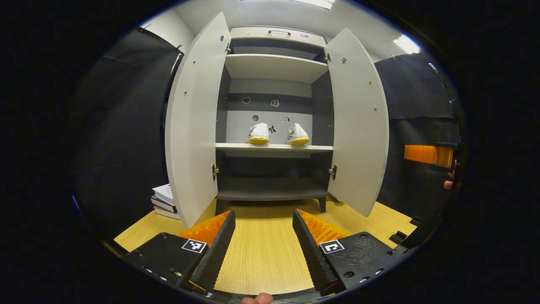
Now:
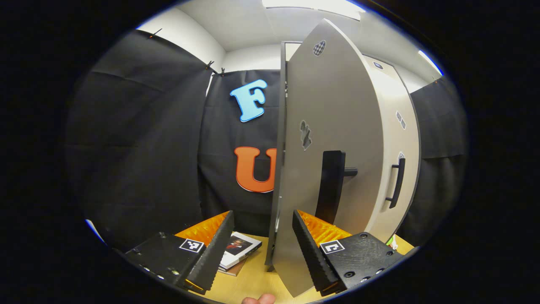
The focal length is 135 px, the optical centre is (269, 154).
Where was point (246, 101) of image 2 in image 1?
hidden
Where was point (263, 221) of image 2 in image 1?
hidden
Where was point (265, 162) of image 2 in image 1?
hidden
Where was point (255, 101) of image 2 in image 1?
hidden
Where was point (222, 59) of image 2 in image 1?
[189, 42]
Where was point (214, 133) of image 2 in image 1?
hidden
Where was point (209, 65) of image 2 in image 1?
[178, 48]
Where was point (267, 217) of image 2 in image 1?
hidden
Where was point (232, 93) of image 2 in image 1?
hidden
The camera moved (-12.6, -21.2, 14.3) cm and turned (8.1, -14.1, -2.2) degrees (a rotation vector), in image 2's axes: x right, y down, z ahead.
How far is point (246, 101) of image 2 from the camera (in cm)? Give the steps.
Match in image 1: hidden, so can't triangulate
Depth by eye ≈ 84.7 cm
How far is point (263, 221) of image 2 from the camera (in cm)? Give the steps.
Match in image 1: hidden, so can't triangulate
Depth by eye ≈ 75.3 cm
